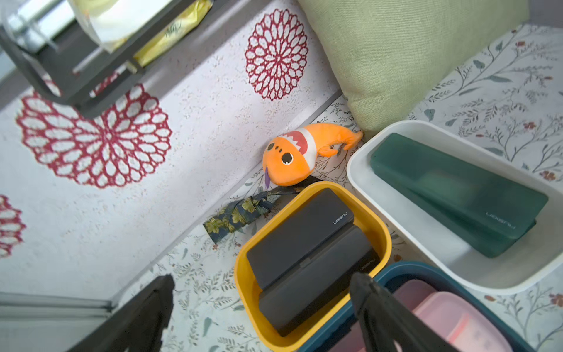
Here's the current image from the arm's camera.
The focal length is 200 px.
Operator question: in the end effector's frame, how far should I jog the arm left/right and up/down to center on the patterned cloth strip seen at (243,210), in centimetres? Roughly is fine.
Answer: 5 centimetres to the left, then 17 centimetres down
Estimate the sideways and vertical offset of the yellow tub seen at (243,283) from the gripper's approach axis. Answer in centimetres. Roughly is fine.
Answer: 4 centimetres to the left, then 22 centimetres down
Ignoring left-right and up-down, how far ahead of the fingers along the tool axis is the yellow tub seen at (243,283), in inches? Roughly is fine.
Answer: 6 inches
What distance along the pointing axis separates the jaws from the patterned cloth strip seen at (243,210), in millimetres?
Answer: 291 millimetres
